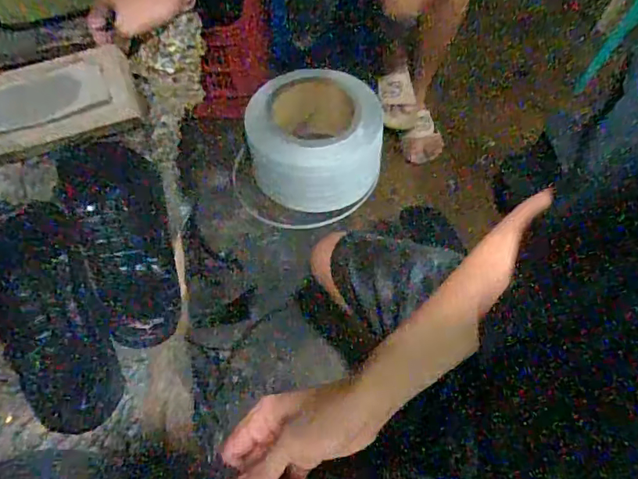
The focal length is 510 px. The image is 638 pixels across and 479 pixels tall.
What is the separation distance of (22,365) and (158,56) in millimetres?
374

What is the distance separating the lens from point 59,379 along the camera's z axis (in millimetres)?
477

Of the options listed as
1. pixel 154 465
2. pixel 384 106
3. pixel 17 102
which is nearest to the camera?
pixel 154 465

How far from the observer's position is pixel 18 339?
0.492 metres

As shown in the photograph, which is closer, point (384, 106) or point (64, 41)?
point (64, 41)

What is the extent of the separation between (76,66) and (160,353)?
0.342 m

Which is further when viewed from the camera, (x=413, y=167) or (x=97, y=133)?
(x=413, y=167)

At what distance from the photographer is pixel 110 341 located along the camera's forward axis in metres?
0.493

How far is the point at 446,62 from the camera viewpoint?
113.1 cm

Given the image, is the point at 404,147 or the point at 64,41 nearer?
the point at 64,41

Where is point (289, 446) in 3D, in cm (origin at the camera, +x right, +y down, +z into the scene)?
(-2.4, 17.3, 42.6)

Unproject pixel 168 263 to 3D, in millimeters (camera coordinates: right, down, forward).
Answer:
(-157, 25, 536)

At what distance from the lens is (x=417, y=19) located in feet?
3.262

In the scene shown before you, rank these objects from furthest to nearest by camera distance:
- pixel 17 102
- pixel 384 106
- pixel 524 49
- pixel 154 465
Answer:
pixel 384 106 → pixel 524 49 → pixel 17 102 → pixel 154 465

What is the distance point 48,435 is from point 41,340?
86 mm

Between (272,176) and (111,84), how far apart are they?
1.970 ft

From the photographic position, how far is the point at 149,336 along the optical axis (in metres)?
0.503

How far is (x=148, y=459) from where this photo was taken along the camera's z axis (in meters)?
0.441

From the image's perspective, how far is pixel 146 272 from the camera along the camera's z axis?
20.65 inches

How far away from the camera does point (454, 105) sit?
120.7 cm

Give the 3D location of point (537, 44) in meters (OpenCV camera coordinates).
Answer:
(0.456, -0.406, 1.035)

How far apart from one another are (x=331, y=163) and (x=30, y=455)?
0.875 meters

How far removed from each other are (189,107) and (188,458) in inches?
16.99
